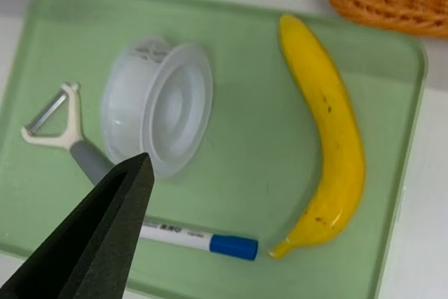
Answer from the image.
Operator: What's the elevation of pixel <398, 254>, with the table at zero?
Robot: Relative to the table, the height of pixel <398, 254> is 0.0 cm.
